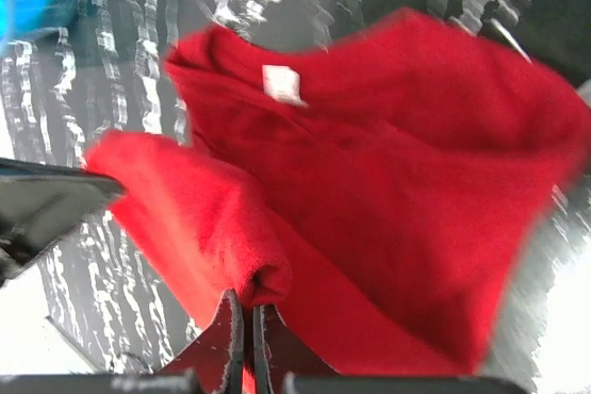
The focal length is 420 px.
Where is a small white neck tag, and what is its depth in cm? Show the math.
Position in the image: (282, 80)
Opposite edges: (283, 101), (285, 66)
Size in the image = √((285 − 283)² + (101 − 66)²) = 35 px
True size ≈ 2.0 cm
Depth = focal length × true size ÷ size in the image = 420 × 2.0 ÷ 35 = 24.0 cm
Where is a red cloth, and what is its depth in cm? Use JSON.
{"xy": [397, 190], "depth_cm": 22.2}
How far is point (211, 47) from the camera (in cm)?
27.6
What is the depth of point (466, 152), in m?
0.19
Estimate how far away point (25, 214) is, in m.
0.25
